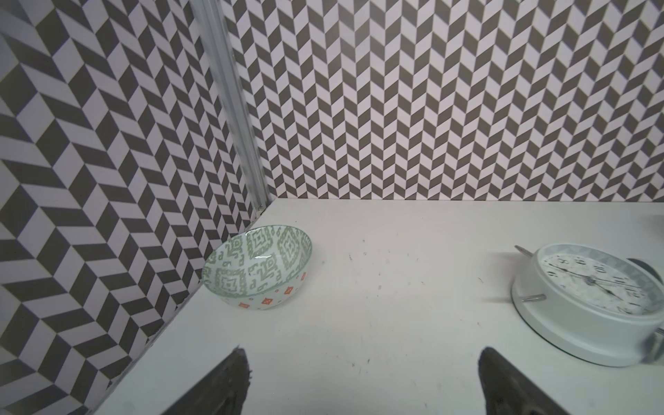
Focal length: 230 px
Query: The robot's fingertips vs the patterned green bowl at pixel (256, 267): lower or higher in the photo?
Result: lower
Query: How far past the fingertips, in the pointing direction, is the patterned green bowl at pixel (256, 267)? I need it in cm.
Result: 19.9
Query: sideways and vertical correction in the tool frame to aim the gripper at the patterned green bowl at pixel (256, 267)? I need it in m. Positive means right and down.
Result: (-0.122, 0.121)
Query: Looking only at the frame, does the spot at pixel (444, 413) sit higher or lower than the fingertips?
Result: lower
